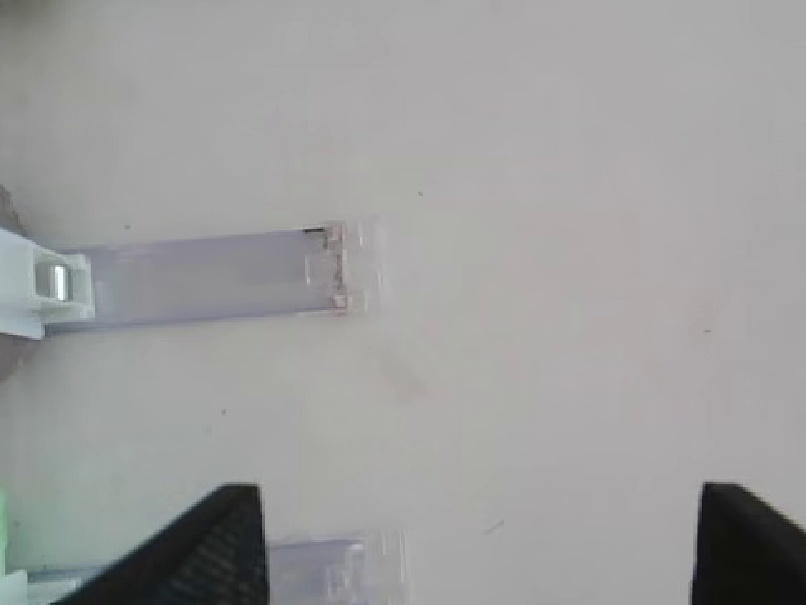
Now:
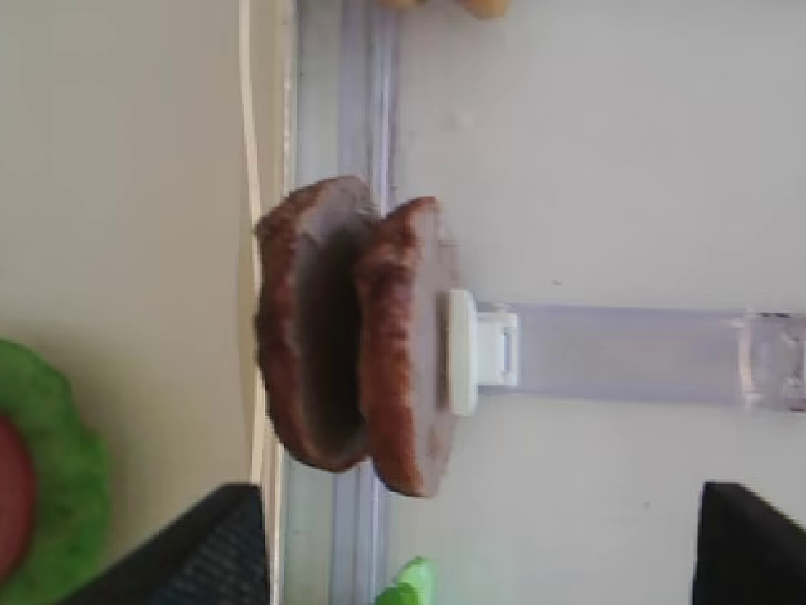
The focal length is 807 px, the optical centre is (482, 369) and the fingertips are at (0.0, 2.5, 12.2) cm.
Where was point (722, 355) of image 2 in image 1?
[274, 271]
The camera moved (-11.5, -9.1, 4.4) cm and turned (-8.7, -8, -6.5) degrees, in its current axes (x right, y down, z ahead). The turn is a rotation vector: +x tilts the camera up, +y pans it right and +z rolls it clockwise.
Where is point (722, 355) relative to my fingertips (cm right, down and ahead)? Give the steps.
Same point in image 1: (274, 271)
Lens distortion: small
With the camera's turn undone = (274, 271) rotated by (8.7, 8, 6.5) degrees = (405, 130)
Disparity in x = 405 - 722 = -317 px
Pixels from centre = 405 - 482 = -77 px
Depth = (focal length × move right - pixels from centre × move ahead) / disparity = (807 × (-11.5) - (-77) × 4.4) / (-317) = (-9280.5 - (-338.8)) / (-317) = -8941.7 / (-317) = 28.2 cm
Right of the camera = (x - centre x) × depth / focal length = (722 - 482) × 28.2 / 807 = 8.4 cm
Down from the camera = (y - centre y) × depth / focal length = (355 - 369) × 28.2 / 807 = -0.5 cm
From the fingertips = (right, down, depth) - fingertips = (8.4, -0.5, 28.2) - (0.0, 2.5, 12.2) = (8.4, -3.0, 16.0) cm
Between the fingers? no
